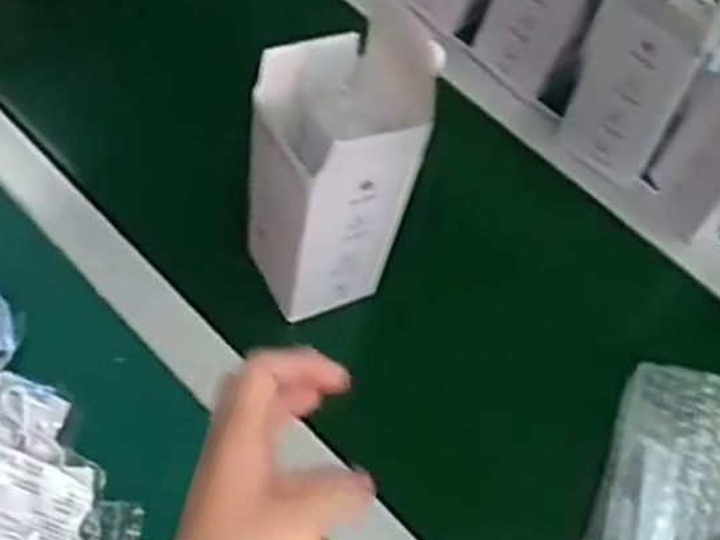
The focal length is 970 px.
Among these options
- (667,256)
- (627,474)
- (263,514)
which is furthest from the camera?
(667,256)

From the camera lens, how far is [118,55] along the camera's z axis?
44.94 inches

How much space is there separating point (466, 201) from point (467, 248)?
0.04 m

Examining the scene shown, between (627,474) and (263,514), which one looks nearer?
(263,514)

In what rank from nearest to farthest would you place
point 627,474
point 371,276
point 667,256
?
point 627,474 < point 371,276 < point 667,256

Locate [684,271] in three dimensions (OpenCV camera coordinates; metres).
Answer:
(0.245, 0.001, 0.760)

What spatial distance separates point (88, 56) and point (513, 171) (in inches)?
23.03

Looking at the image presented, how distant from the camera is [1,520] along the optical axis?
568mm

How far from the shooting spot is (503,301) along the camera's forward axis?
0.82 m

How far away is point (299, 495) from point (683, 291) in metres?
0.53

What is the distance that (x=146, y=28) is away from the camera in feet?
3.71

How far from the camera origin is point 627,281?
80.0cm

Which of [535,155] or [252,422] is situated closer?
[252,422]

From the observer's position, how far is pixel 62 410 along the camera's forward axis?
2.049 ft

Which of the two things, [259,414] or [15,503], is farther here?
[15,503]

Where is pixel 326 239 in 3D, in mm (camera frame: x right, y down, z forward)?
(-22, -20, 617)

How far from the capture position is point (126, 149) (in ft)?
3.80

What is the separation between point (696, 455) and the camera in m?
0.60

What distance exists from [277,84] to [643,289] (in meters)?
0.37

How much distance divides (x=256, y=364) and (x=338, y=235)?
251mm

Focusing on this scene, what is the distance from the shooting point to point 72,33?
1.14 meters

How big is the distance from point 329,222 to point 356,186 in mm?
33

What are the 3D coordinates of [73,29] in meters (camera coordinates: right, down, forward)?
(-0.346, -0.289, 1.141)
